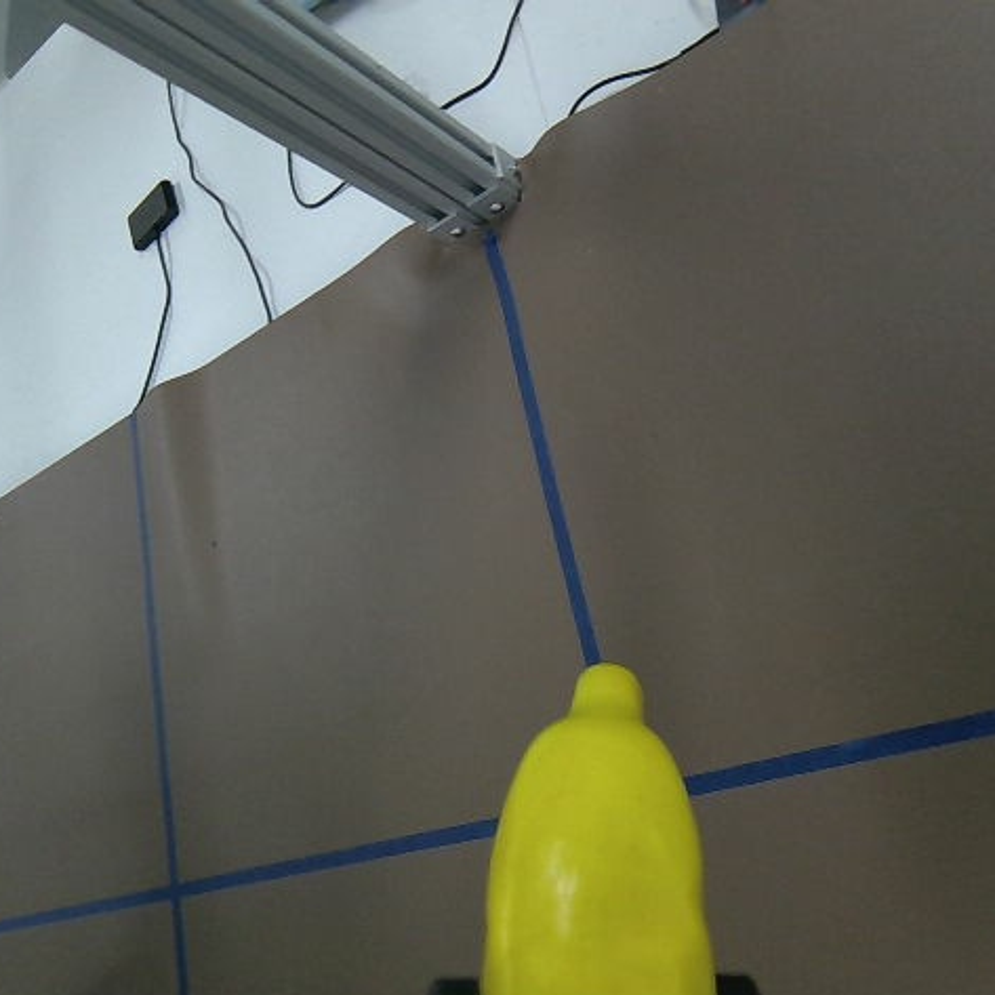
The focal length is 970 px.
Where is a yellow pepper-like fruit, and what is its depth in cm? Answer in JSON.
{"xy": [598, 926], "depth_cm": 13.8}
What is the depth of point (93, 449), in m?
0.884
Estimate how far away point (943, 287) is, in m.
0.462
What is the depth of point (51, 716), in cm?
86.3
